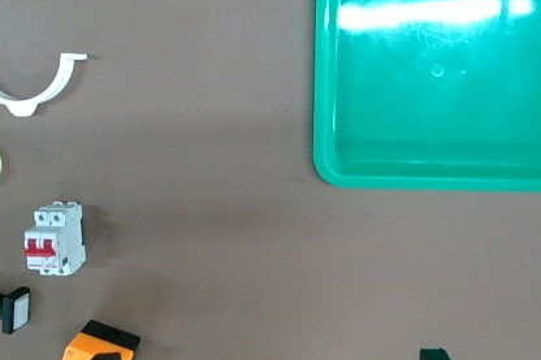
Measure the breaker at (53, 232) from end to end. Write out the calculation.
True span ≈ 8.0 cm
Edge pixels: (51, 205), (57, 274)
Span in pixels = sqrt((57 - 51)^2 + (274 - 205)^2) = 69 px
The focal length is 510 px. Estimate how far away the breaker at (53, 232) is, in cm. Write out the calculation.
Depth = focal length * true span / span in pixels = 510 * 8.0 / 69 = 59.1 cm
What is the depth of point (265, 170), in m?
0.594
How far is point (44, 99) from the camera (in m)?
0.569
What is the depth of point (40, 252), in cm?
55.2
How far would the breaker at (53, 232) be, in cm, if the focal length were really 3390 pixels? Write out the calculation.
Depth = focal length * true span / span in pixels = 3390 * 8.0 / 69 = 393.0 cm
